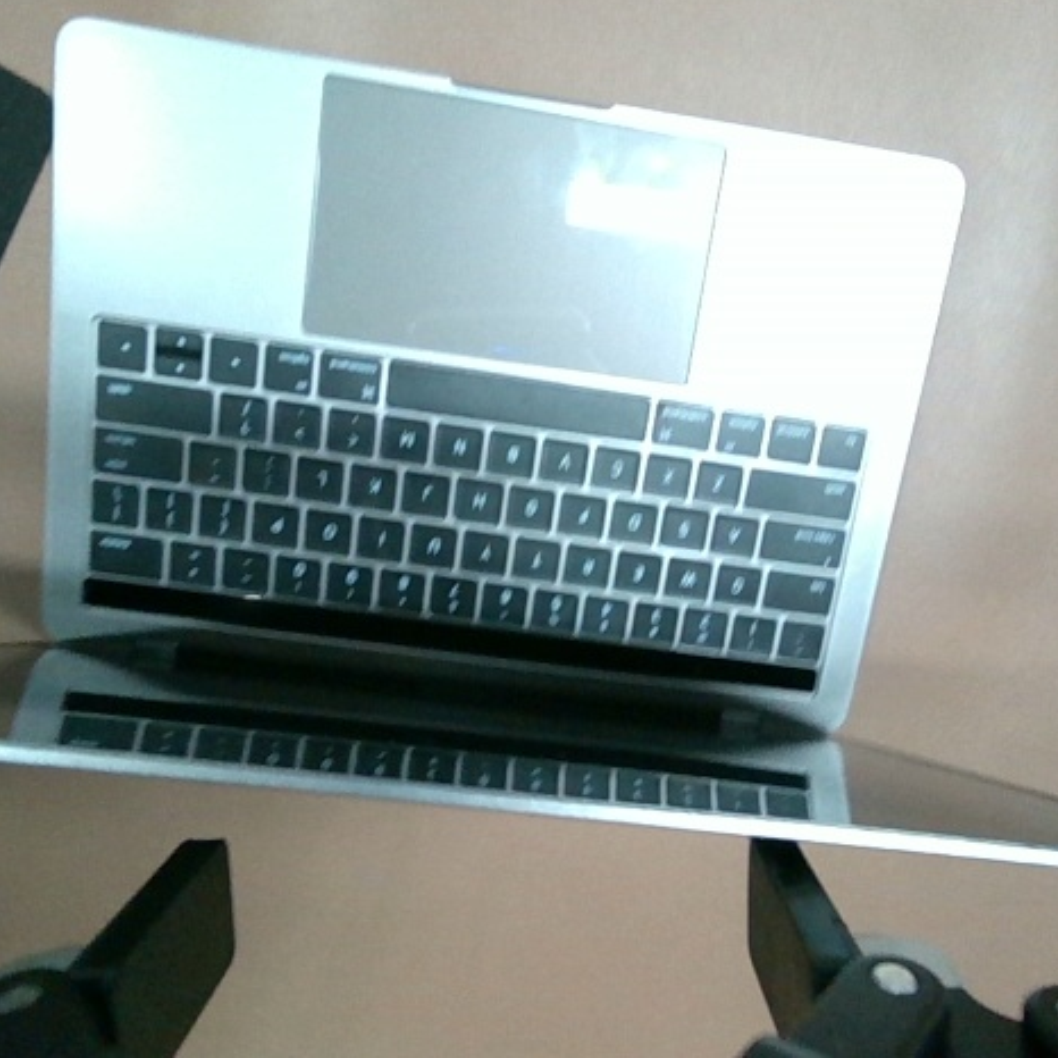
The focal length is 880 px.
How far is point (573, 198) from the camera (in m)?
0.30
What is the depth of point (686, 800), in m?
0.19
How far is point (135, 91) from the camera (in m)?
0.28
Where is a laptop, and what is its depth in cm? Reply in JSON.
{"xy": [505, 398], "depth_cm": 30.9}
